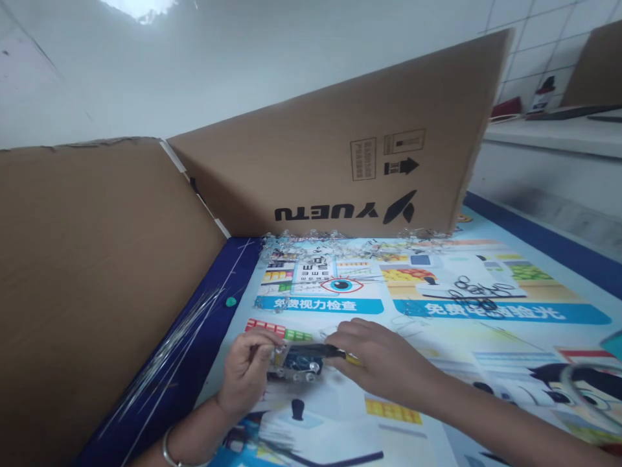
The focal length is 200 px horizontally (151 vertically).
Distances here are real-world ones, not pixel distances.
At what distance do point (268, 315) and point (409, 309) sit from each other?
0.839ft

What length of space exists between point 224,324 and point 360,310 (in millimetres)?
281

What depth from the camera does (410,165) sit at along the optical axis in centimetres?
46.8

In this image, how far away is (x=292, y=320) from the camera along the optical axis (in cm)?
39.4

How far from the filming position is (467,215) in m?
0.68

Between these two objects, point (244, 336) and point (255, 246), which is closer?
point (244, 336)

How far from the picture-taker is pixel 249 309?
42.2cm

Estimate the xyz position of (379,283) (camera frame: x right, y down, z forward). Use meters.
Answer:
(0.133, 0.137, 0.466)

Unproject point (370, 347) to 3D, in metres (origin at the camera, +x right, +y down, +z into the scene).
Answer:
(0.059, 0.159, 0.237)

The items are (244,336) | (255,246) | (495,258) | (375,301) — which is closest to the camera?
(244,336)

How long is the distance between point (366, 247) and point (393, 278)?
109mm

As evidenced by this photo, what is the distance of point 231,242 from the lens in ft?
2.31

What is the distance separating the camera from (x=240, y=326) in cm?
38.8

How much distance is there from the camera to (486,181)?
87.7 cm

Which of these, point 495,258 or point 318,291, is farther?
point 495,258

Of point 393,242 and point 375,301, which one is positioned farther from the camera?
point 393,242

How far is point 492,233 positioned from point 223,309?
667 mm

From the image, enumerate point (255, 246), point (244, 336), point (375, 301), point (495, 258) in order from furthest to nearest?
point (255, 246) > point (495, 258) > point (375, 301) > point (244, 336)

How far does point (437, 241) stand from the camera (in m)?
0.56

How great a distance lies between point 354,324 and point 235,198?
1.673 ft

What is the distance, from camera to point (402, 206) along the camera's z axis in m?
0.54

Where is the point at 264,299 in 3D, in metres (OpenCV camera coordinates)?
(-0.105, 0.193, 0.444)

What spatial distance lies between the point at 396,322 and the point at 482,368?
10.4cm
